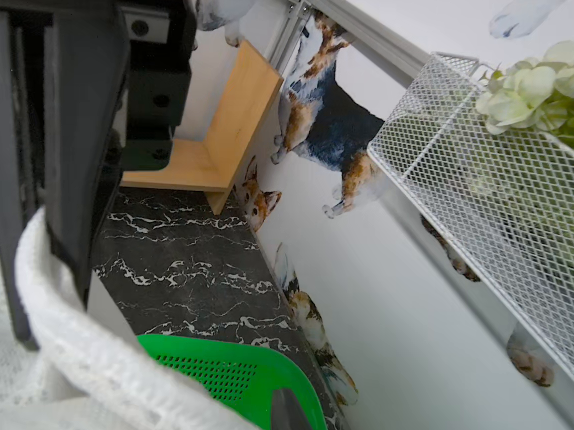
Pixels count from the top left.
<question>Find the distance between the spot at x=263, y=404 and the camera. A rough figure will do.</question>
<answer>0.45 m</answer>
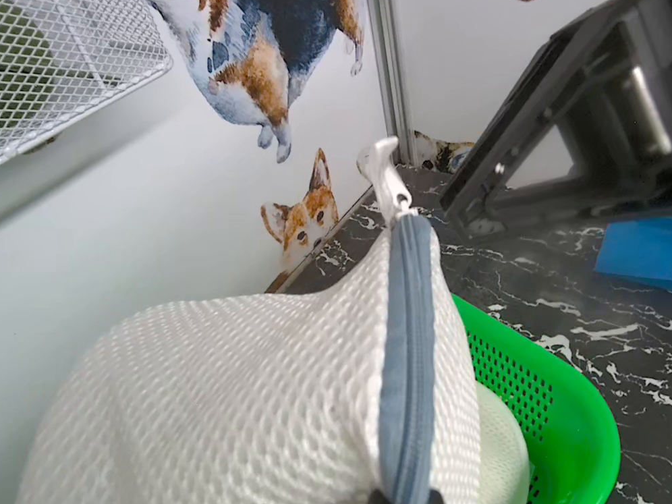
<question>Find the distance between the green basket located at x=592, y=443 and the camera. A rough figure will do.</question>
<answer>0.31 m</answer>
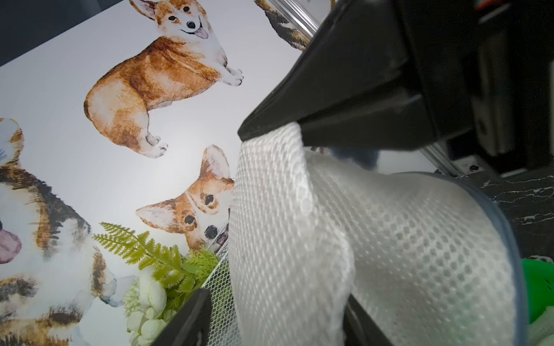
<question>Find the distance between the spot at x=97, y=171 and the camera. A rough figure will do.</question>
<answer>0.39 m</answer>
